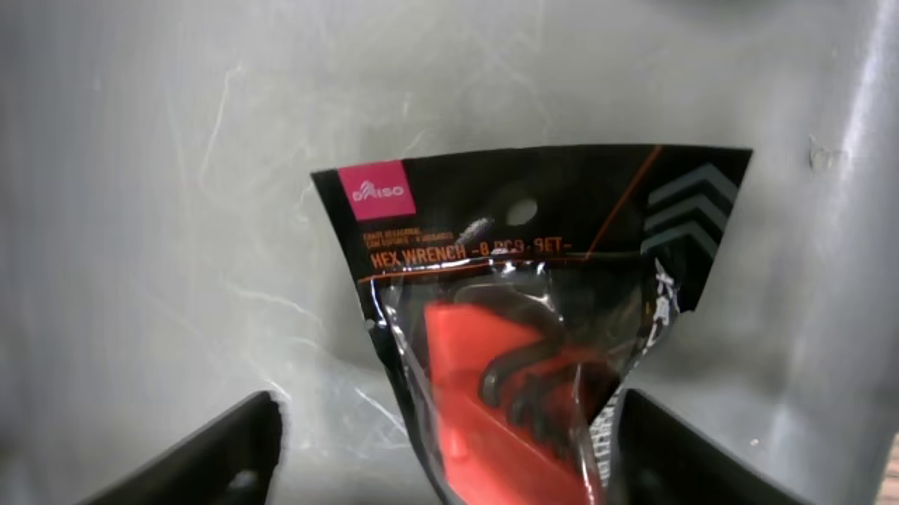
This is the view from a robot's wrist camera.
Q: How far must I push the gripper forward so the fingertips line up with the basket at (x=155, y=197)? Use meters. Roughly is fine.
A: 0.04
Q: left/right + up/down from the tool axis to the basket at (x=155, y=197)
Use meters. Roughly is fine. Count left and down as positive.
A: 0.07, -0.03
